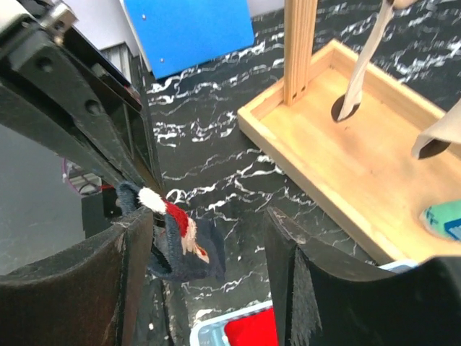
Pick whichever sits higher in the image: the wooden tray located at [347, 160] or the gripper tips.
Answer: The wooden tray located at [347, 160]
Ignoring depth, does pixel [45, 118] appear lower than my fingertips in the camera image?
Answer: No
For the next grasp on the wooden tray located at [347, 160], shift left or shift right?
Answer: Right
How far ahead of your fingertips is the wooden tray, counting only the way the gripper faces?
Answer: About 274 mm
